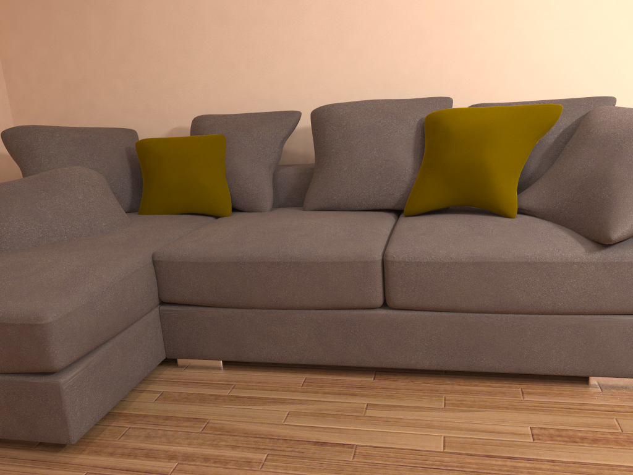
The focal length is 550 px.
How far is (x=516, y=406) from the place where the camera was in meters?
2.00

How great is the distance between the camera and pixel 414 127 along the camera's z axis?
110 inches

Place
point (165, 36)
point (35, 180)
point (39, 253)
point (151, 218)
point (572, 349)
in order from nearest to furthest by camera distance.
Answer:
1. point (572, 349)
2. point (39, 253)
3. point (35, 180)
4. point (151, 218)
5. point (165, 36)

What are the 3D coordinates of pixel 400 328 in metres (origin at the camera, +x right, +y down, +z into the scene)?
(0.33, 0.36, 2.18)

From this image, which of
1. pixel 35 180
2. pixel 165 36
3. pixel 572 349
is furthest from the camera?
pixel 165 36

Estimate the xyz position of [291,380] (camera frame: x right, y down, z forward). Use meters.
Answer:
(-0.11, 0.60, 2.31)

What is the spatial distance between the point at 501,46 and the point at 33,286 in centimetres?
271

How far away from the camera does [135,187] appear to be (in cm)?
327

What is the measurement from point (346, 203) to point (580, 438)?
4.95ft

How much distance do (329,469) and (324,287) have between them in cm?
71

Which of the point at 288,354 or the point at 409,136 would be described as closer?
the point at 288,354

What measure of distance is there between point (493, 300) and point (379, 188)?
36.5 inches

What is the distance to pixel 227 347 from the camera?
2386 mm

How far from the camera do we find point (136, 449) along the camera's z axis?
1.91m

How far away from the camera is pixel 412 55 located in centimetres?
327

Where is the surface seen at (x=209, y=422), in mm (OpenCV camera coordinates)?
(-399, 689, 2041)

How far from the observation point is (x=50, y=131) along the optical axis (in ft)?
10.2

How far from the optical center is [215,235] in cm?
249

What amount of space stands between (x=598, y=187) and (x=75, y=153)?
8.66 ft

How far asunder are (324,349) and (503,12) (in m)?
2.18

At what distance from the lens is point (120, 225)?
2703 mm

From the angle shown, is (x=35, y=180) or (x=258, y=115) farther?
(x=258, y=115)

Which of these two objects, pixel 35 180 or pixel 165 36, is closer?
pixel 35 180
